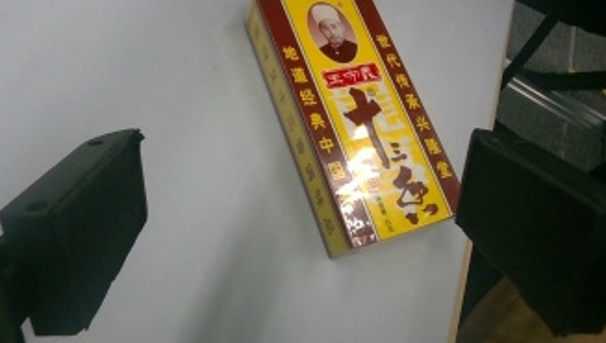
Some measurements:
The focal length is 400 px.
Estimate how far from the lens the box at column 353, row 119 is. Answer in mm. 167 millimetres
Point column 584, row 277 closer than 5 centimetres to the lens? No
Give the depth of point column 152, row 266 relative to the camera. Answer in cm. 14.4 centimetres
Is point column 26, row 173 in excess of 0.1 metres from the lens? Yes
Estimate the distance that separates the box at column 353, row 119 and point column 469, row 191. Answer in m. 0.078 metres
